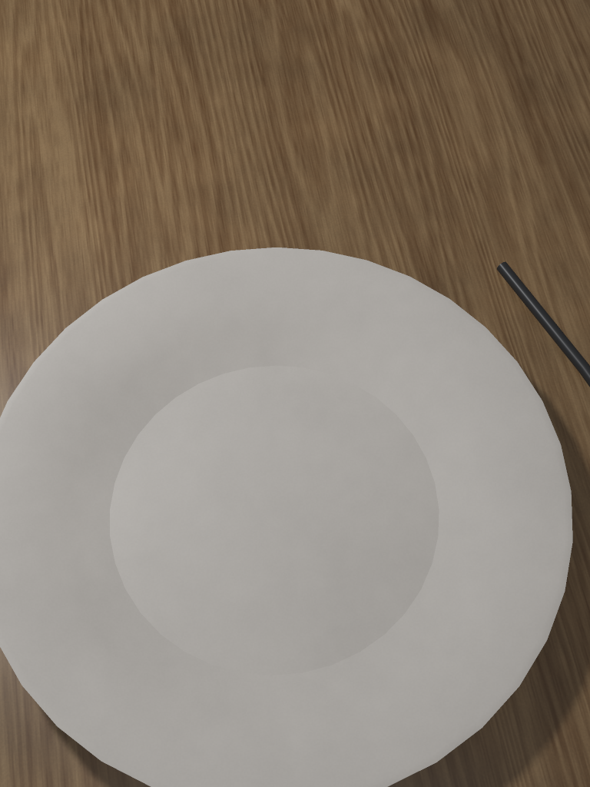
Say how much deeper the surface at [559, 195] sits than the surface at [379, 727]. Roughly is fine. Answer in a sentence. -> Along the optical axis, the surface at [559, 195] is offset behind the surface at [379, 727] by 0.13 m.
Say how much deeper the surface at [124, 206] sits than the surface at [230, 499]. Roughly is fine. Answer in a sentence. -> Along the optical axis, the surface at [124, 206] is offset behind the surface at [230, 499] by 0.08 m.
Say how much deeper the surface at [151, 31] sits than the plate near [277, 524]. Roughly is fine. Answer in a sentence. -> Along the optical axis, the surface at [151, 31] is offset behind the plate near [277, 524] by 0.14 m.
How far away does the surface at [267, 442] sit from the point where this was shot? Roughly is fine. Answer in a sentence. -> In this image, the depth of the surface at [267, 442] is roughly 0.46 m.
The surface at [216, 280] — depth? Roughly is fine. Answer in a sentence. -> The surface at [216, 280] appears at a camera distance of 0.48 m.
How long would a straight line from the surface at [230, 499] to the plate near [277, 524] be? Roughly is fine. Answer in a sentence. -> The plate near [277, 524] lies at a distance from the surface at [230, 499] of about 0.02 m.
